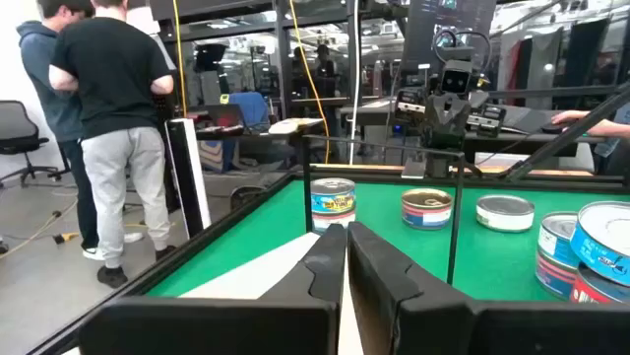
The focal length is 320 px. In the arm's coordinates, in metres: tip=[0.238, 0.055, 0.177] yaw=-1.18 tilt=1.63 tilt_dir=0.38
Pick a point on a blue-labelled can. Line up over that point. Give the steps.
Blue-labelled can: pixel (600, 241)
Going straight down, the gripper lands: below the image
Gap right in the image ~ 0.237 m
Gap up in the image ~ 0.154 m
Image right, in the arm's axes = (cos(yaw), sin(yaw)) = (cos(-1.18), sin(-1.18)) = (0.381, -0.925)
Image up, in the arm's axes = (-sin(yaw), cos(yaw)) = (0.925, 0.381)
Move = gap right * image right + gap up * image up = 0.237 * (0.381, -0.925) + 0.154 * (0.925, 0.381) = (0.233, -0.161) m
Goal = tip + move = (0.238, 0.055) + (0.233, -0.161) = (0.471, -0.106) m
Distance to move = sqrt(0.233**2 + (-0.161)**2) = 0.283 m
Lined up to begin with (within 0.02 m)? 0.283 >= 0.02, so no
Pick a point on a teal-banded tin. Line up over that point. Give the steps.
Teal-banded tin: pixel (333, 196)
Going straight down, the gripper lands: below the image
Gap right in the image ~ 0.007 m
Gap up in the image ~ 0.372 m
Image right, in the arm's axes = (cos(yaw), sin(yaw)) = (cos(-1.18), sin(-1.18)) = (0.381, -0.925)
Image up, in the arm's axes = (-sin(yaw), cos(yaw)) = (0.925, 0.381)
Move = gap right * image right + gap up * image up = 0.007 * (0.381, -0.925) + 0.372 * (0.925, 0.381) = (0.347, 0.135) m
Goal = tip + move = (0.238, 0.055) + (0.347, 0.135) = (0.585, 0.190) m
Distance to move = sqrt(0.347**2 + 0.135**2) = 0.372 m
Lined up to begin with (within 0.02 m)? 0.372 >= 0.02, so no
